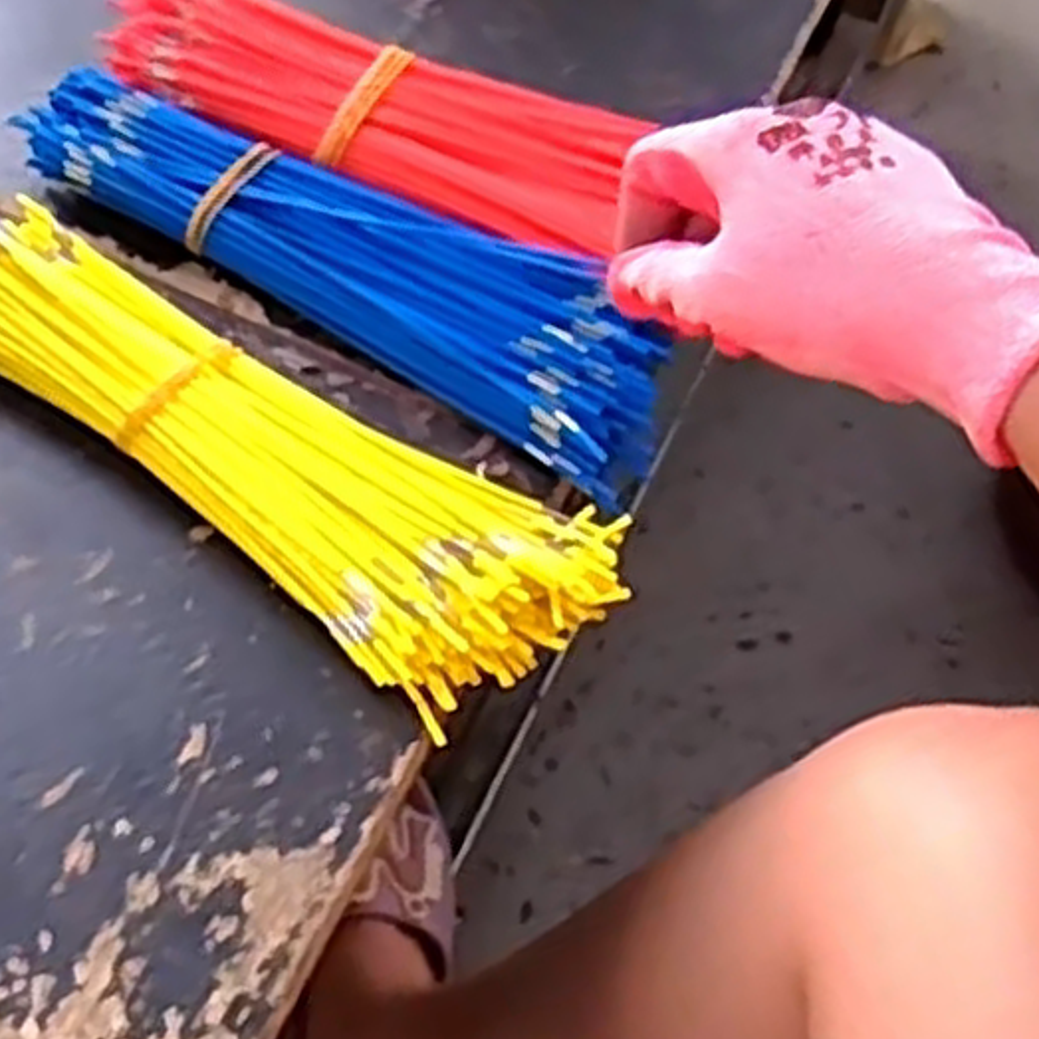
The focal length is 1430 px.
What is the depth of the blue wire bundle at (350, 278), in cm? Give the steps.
Edge pixels: (52, 88), (654, 445)
Real size ~ 24.5 cm
Apparent size = sqrt((654 - 52)**2 + (445 - 88)**2) = 700 px
Distance from the camera = focal length * real size / apparent size = 1430 * 24.5 / 700 = 50.0 cm
